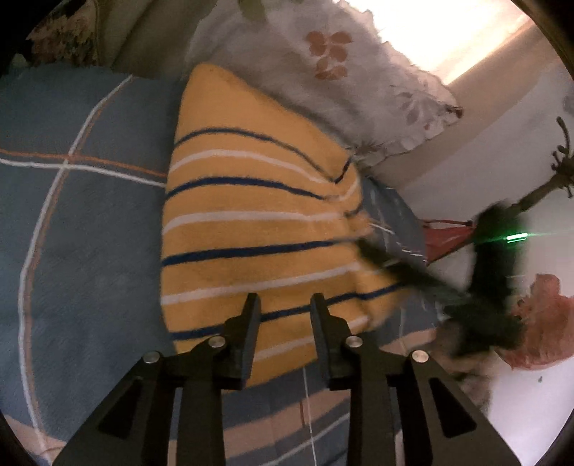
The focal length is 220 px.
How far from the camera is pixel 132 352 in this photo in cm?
9.3

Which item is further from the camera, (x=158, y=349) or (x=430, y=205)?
(x=430, y=205)

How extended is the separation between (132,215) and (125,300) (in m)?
0.059

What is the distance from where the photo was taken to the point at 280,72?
21.8 cm

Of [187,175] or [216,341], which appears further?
[187,175]

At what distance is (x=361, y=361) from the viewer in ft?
0.208

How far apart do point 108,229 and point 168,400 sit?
0.377 ft

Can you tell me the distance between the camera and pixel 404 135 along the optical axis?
13.71 inches

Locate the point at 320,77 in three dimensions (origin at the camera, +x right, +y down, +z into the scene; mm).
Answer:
(45, -213, 228)

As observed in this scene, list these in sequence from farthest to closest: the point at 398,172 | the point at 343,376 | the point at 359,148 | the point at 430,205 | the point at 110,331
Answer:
the point at 430,205 > the point at 398,172 > the point at 359,148 > the point at 110,331 > the point at 343,376

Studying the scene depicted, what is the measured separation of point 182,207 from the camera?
0.400 feet

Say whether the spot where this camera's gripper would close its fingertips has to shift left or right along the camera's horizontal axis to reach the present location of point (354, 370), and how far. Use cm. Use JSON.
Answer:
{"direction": "right", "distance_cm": 2.4}

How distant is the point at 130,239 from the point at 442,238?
0.846 metres

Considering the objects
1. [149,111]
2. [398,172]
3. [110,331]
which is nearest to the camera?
[110,331]

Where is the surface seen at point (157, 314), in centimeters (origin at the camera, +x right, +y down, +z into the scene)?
(-7.9, 4.5, 11.4)

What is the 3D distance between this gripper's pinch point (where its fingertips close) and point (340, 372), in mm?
69

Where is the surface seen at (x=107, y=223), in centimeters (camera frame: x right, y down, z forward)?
(-11.9, -1.2, 11.2)

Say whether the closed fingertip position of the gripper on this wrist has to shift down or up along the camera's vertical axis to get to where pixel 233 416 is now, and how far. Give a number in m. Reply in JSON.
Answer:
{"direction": "down", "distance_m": 0.081}

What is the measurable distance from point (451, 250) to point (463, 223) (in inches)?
4.49

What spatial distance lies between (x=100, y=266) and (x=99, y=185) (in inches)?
2.46

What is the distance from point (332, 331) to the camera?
0.086 meters

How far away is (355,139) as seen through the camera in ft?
1.174

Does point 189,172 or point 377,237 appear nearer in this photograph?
point 189,172

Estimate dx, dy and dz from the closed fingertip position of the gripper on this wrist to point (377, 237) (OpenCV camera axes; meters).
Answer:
(0.139, -0.042, 0.187)

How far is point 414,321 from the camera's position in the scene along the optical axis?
0.974 ft

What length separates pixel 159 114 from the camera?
169mm
